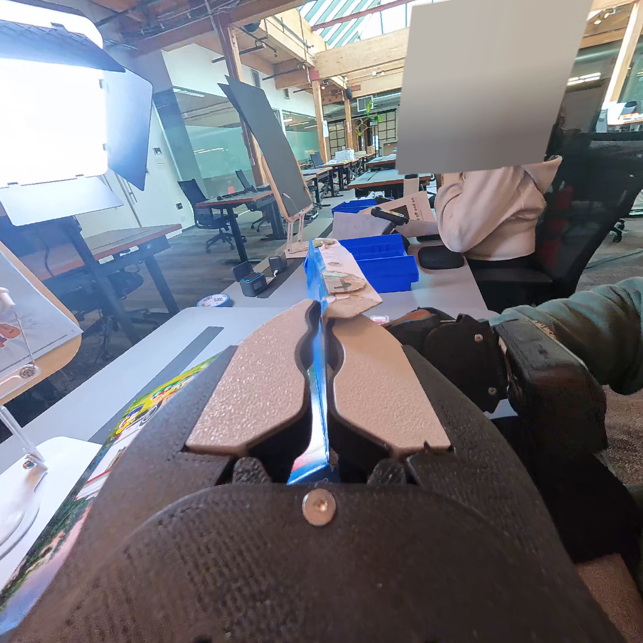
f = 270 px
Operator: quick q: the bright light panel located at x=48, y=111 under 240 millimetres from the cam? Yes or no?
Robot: no
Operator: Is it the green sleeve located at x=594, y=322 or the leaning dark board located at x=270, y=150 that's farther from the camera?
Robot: the leaning dark board
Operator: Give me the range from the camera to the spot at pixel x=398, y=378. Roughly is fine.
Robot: roughly 83 millimetres
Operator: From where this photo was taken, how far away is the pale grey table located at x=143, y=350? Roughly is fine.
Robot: roughly 591 millimetres
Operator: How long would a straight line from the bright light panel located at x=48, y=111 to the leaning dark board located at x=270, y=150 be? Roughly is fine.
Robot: roughly 657 millimetres
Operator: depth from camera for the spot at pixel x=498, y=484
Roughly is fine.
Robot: roughly 57 millimetres
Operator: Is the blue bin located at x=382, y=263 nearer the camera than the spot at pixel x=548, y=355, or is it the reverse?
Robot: the spot at pixel x=548, y=355
